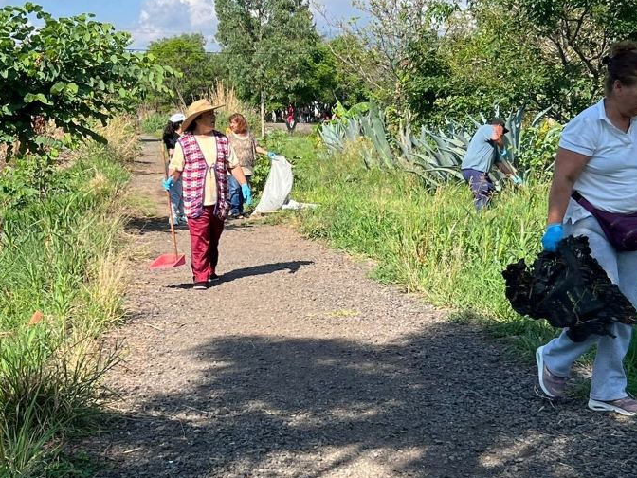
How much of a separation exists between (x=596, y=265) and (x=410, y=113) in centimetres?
1104

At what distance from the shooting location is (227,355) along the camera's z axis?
508 centimetres

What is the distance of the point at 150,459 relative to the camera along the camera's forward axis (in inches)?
136

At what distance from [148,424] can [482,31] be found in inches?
407

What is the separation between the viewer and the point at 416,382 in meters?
4.50

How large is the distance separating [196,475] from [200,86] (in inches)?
2008

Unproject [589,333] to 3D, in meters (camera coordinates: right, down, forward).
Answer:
(1.21, 0.42, 3.77)

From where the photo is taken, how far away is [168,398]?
4.25 m

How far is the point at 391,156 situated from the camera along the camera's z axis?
13701mm

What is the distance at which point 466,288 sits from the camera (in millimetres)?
6229

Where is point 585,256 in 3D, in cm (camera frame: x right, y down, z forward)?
(119, 8, 374)

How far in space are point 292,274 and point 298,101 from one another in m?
39.0

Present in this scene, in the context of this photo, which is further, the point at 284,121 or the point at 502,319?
the point at 284,121

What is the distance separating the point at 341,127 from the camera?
18.0 m

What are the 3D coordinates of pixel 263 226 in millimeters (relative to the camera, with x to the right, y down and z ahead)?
(-737, -172, 11015)

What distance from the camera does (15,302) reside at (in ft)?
20.3

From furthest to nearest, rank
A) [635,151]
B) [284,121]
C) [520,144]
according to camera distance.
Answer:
1. [284,121]
2. [520,144]
3. [635,151]

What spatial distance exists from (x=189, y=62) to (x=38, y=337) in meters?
52.4

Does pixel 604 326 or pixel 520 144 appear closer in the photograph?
pixel 604 326

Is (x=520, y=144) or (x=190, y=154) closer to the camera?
(x=190, y=154)

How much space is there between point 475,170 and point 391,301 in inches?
151

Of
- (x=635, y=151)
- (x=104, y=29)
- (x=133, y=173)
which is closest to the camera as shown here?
(x=635, y=151)

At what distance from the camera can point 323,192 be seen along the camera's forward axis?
1270 cm
